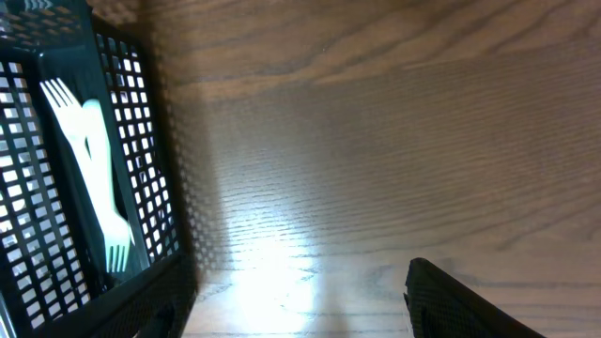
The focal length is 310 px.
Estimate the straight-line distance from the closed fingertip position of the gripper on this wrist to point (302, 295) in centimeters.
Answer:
23.7

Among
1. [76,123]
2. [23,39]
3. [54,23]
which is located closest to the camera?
[54,23]

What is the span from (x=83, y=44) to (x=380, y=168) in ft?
0.934

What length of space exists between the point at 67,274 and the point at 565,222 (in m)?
0.461

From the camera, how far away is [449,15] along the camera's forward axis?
0.805 feet

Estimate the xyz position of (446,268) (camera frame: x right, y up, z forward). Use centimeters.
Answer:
(14.4, -9.8, 29.4)

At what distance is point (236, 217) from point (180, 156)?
79 millimetres

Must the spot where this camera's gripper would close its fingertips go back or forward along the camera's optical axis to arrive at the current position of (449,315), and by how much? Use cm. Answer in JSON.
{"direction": "back", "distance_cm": 2.5}

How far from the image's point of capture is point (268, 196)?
0.291 m

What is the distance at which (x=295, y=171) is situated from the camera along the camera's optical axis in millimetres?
284

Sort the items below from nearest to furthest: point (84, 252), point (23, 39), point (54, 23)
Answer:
point (54, 23)
point (23, 39)
point (84, 252)

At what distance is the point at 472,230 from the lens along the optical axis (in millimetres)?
283

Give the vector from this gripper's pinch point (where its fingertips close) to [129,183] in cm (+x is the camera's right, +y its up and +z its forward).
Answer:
(-11.6, 2.4, 11.3)

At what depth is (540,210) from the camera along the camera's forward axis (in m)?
0.275

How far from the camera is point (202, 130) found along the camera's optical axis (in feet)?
0.923

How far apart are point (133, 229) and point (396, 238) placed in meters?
0.225

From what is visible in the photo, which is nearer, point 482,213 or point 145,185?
point 145,185

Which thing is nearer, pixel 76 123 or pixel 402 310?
pixel 76 123

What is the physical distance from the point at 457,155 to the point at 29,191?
371 mm

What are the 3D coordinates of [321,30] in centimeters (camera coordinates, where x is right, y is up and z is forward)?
(2.0, 11.5, 25.5)

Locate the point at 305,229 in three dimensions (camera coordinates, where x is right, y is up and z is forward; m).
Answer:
(0.008, -0.060, 0.295)

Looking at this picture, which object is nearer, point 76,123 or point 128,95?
point 128,95

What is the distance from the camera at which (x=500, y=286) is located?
0.294 metres

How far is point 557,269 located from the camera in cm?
28.6

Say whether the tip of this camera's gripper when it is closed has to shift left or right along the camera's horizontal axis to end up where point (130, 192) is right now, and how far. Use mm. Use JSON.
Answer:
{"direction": "left", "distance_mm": 115}

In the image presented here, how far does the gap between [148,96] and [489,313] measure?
281 mm

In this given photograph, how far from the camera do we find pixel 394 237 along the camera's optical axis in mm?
291
